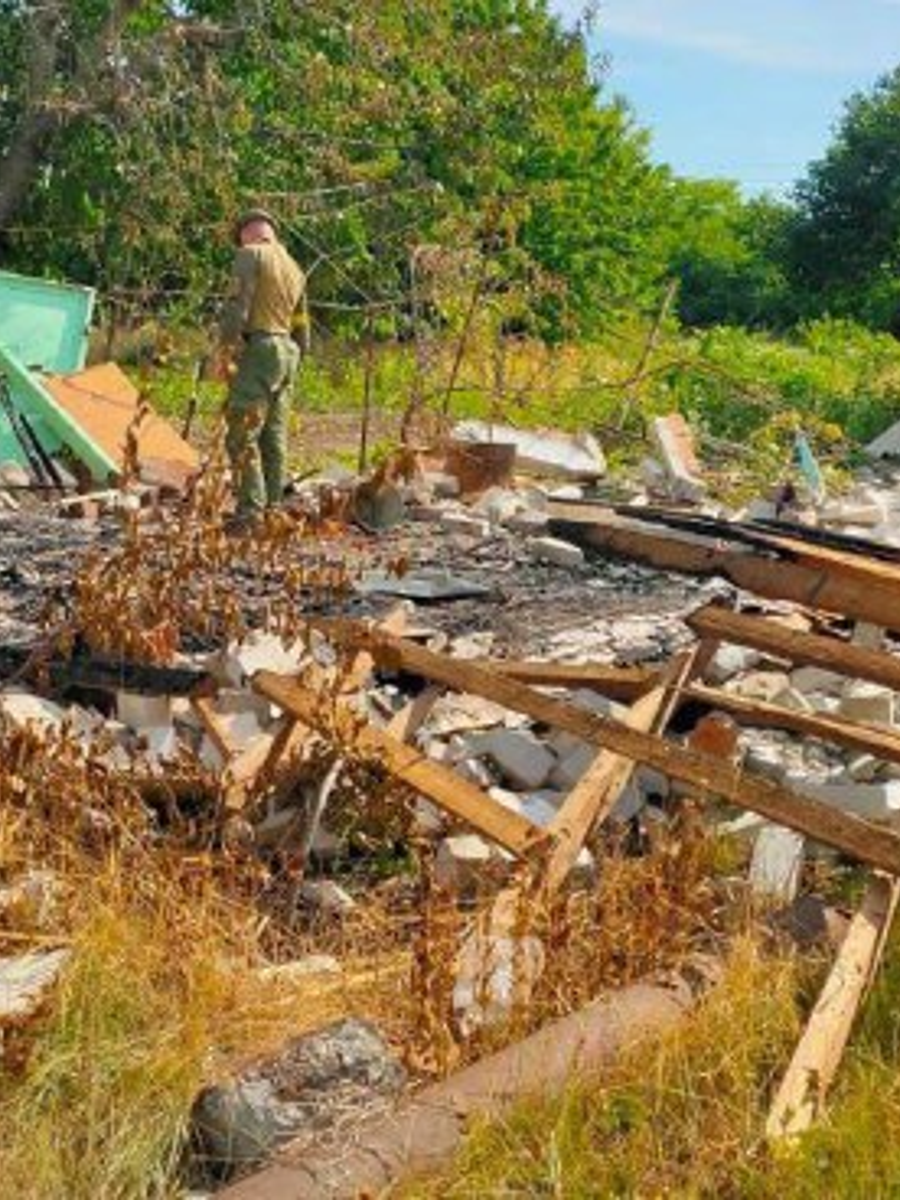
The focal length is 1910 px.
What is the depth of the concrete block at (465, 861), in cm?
465.2
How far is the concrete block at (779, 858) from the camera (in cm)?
455.5
